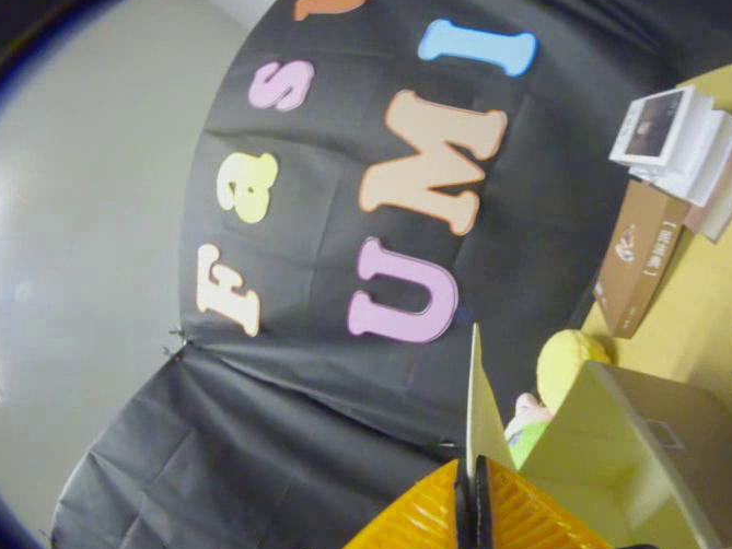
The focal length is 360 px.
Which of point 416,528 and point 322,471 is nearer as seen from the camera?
point 416,528

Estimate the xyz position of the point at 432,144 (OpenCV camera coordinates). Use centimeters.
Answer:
(14.5, -37.9, 84.7)

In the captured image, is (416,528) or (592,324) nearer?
(416,528)

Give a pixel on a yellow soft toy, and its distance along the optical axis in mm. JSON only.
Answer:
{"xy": [565, 360], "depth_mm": 519}

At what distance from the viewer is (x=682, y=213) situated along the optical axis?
35.0 cm

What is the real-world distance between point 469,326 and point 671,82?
0.98 meters

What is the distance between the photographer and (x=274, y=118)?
0.97 metres

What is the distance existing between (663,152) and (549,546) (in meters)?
0.54

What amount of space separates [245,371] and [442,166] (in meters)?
0.96

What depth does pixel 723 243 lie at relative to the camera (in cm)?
28.9

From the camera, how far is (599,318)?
0.63m

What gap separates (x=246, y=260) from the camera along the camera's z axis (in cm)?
111.5

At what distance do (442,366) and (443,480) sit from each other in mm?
905

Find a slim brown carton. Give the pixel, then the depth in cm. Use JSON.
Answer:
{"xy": [636, 256], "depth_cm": 43.8}

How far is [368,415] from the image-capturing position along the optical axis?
1.01 meters

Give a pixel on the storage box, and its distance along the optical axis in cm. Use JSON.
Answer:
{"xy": [696, 464], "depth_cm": 12.3}

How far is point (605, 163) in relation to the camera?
2.287 ft

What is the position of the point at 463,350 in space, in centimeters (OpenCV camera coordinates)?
(26.3, 23.9, 93.6)

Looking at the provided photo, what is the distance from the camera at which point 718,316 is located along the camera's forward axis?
0.26 metres

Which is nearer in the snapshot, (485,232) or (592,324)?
(592,324)
